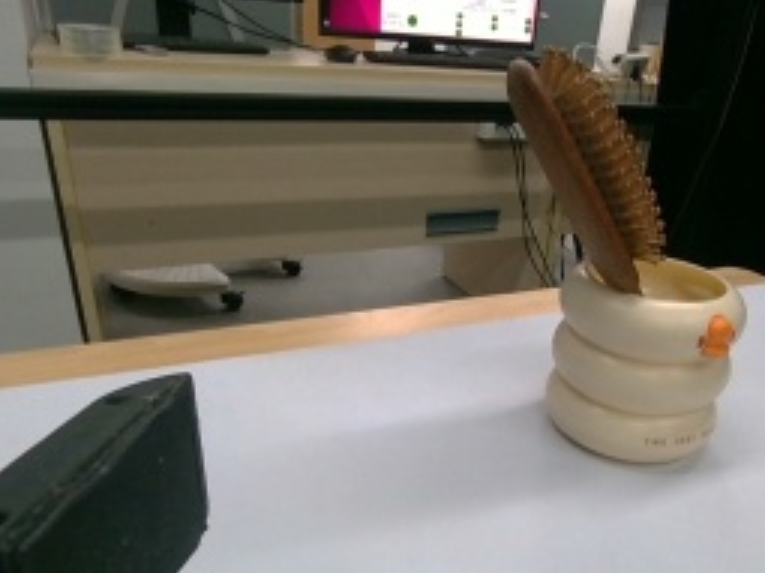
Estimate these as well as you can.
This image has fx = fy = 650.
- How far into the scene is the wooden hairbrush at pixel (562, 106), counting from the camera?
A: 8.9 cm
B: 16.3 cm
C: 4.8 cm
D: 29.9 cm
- D
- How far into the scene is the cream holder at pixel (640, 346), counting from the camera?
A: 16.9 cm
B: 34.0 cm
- B
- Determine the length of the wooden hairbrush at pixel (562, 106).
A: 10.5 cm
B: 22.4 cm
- A
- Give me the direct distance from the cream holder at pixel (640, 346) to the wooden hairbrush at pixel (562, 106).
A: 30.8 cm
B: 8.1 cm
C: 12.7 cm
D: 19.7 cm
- C
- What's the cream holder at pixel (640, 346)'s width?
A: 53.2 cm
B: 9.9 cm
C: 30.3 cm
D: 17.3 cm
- B
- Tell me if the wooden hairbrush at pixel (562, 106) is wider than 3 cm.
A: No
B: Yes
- B
